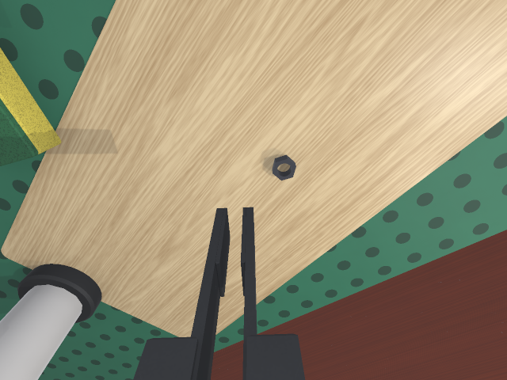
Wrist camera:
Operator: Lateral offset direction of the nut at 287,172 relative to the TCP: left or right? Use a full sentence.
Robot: With the gripper as reference, the nut at 287,172 sits to the right.
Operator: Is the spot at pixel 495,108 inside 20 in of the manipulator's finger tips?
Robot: yes
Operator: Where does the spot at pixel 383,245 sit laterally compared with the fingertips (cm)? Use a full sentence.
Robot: The horizontal offset in the image from the tool tip to the spot at pixel 383,245 is 15.5 cm to the right.
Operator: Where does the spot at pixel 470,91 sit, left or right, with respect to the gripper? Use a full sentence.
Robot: The lateral correction needed for the spot at pixel 470,91 is to the right.
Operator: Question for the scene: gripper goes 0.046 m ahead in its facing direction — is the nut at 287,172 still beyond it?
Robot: yes
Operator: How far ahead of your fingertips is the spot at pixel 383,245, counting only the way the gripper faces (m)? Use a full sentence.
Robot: For the fingertips to be even with the spot at pixel 383,245, the arm must advance 0.112 m.
